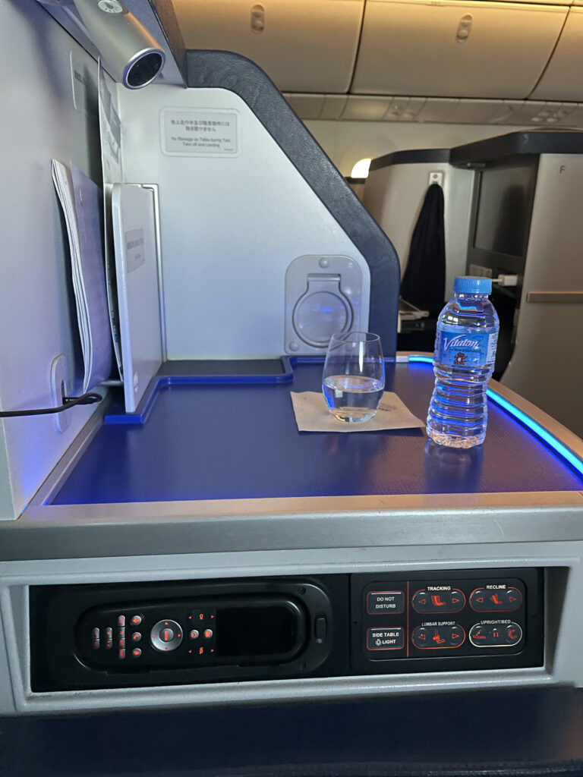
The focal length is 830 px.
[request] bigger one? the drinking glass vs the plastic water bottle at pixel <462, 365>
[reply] Probably the plastic water bottle.
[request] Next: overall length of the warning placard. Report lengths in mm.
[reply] Somewhere around 94 millimeters.
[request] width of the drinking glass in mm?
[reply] Somewhere near 63 millimeters.
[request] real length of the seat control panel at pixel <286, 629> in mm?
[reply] It's about 432 millimeters long.
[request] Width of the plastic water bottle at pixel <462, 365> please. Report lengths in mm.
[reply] I'd say 60 millimeters.
